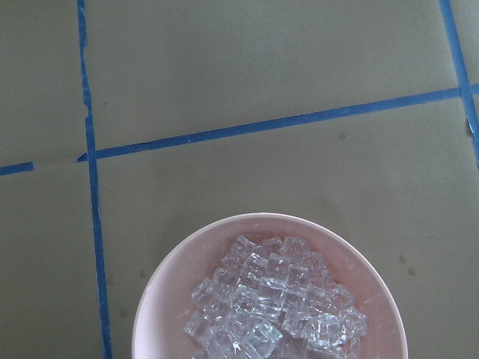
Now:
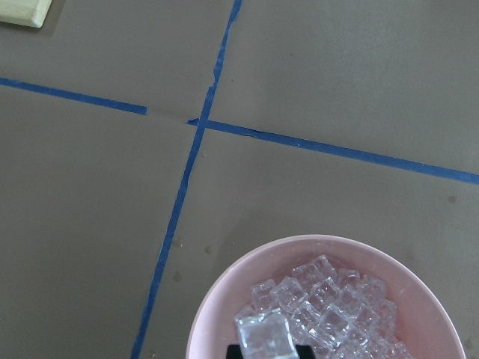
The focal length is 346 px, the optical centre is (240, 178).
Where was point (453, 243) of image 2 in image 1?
[357, 175]
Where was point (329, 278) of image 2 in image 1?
[253, 254]
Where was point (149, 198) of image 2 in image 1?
[68, 248]
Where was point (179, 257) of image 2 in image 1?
[118, 293]
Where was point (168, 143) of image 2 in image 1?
[66, 188]
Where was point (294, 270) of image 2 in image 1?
[223, 260]
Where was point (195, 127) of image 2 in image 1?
[86, 162]
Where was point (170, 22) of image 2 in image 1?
[24, 70]
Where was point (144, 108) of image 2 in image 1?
[30, 164]
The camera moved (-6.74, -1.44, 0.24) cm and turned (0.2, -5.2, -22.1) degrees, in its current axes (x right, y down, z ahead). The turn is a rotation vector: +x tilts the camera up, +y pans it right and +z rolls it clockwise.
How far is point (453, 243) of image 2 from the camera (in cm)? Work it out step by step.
Same point in image 1: (357, 175)
Lens distortion: small
Without the rotation = (357, 175) rotated by (-0.2, 5.2, 22.1) degrees = (384, 228)
Parallax in x = 384 − 453 = -69 px
Pixels from centre = 384 − 240 = 144 px
Depth = (focal length × move right − pixels from centre × move ahead) / parallax = (346 × (-6.74) − 144 × 0.24) / (-69) = (-2332.04 − 34.56) / (-69) = -2366.6 / (-69) = 34.3 cm
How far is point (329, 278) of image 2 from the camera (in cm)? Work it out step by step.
Same point in image 1: (253, 254)
Lens distortion: small
Without the rotation = (253, 254) rotated by (-0.2, 5.2, 22.1) degrees = (254, 261)
Parallax in x = 254 − 329 = -75 px
Pixels from centre = 254 − 240 = 14 px
Depth = (focal length × move right − pixels from centre × move ahead) / parallax = (346 × (-6.74) − 14 × 0.24) / (-75) = (-2332.04 − 3.36) / (-75) = -2335.4 / (-75) = 31.1 cm
